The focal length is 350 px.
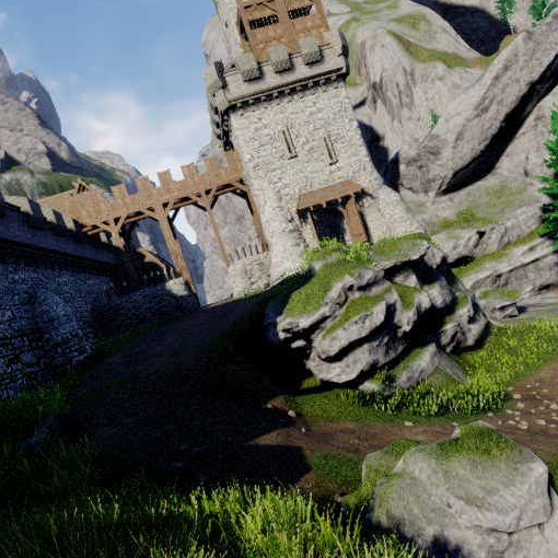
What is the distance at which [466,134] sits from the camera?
31.6 m

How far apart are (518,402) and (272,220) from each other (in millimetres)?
19867

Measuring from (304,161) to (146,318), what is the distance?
18.2m

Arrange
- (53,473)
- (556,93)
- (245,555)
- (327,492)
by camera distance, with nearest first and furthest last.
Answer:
(245,555), (53,473), (327,492), (556,93)

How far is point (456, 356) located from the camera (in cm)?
1943

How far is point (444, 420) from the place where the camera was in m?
11.9

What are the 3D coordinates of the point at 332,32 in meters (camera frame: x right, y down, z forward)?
(4.21, -19.48, 28.65)

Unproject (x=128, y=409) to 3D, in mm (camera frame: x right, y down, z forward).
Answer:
(-4808, 4195, 11017)

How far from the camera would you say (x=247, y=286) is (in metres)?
30.0

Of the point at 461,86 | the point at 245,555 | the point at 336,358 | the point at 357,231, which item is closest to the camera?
the point at 245,555

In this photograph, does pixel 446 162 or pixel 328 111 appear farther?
pixel 446 162

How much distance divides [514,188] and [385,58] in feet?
110

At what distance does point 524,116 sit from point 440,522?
36.8m

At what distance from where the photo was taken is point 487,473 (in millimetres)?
5827

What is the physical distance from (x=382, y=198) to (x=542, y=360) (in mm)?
16299

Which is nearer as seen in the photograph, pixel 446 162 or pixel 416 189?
pixel 446 162

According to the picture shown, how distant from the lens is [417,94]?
51.4 m

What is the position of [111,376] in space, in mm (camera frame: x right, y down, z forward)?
(-7256, 4254, 14957)

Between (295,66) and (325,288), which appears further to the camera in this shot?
(295,66)

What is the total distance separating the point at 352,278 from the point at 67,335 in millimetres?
17157

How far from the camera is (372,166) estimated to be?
2948 cm

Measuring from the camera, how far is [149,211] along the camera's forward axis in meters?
30.2

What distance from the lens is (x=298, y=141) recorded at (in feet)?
94.2
